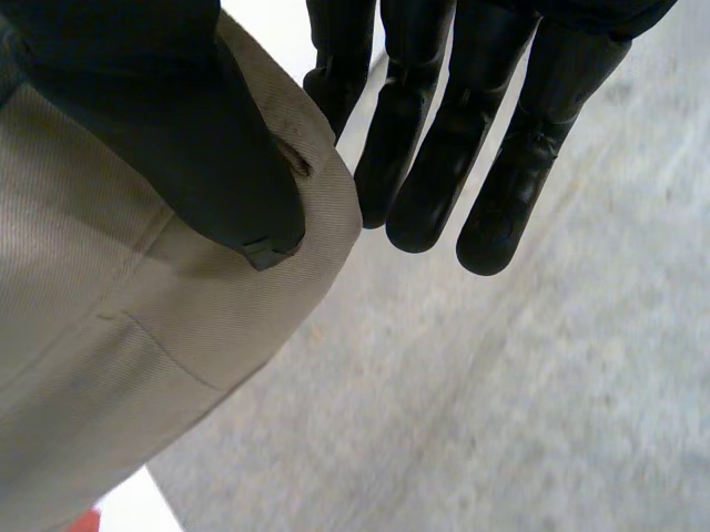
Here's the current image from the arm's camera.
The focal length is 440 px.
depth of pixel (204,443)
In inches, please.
32.1 in
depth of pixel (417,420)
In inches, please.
26.0 in
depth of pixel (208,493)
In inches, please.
30.2 in
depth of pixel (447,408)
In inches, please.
25.5 in
